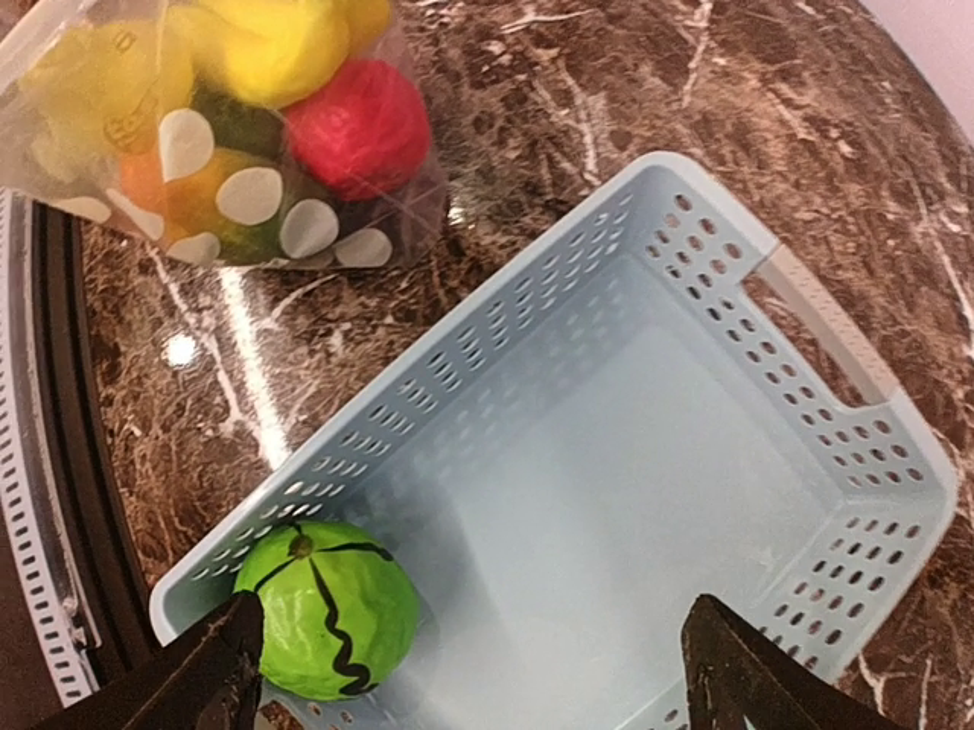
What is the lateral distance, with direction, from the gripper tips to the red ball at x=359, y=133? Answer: left by 5.1 cm
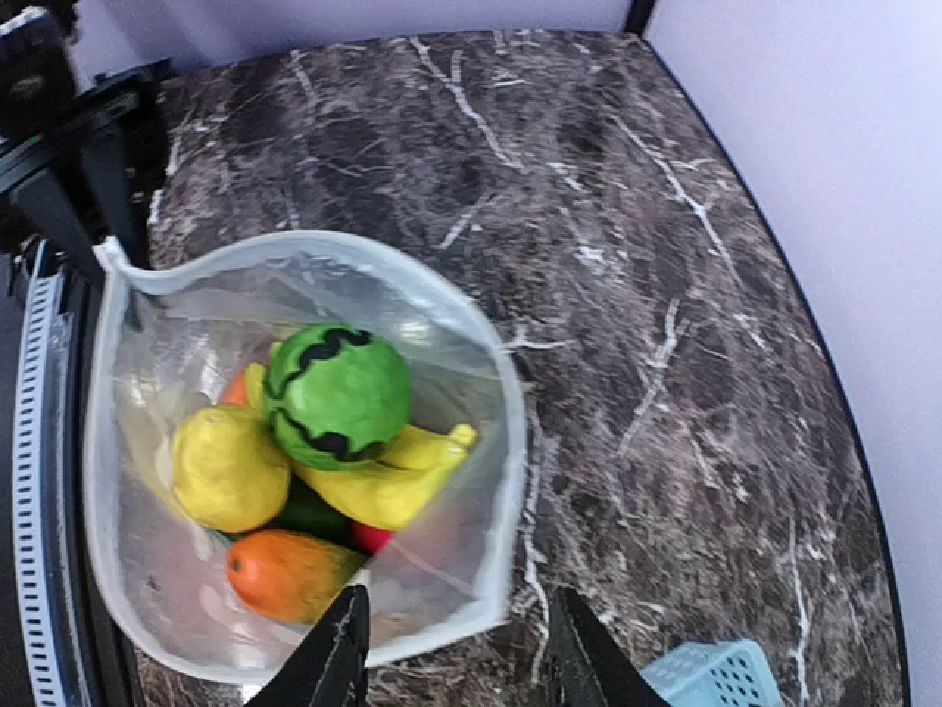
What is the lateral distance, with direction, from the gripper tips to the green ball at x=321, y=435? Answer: left by 6.0 cm
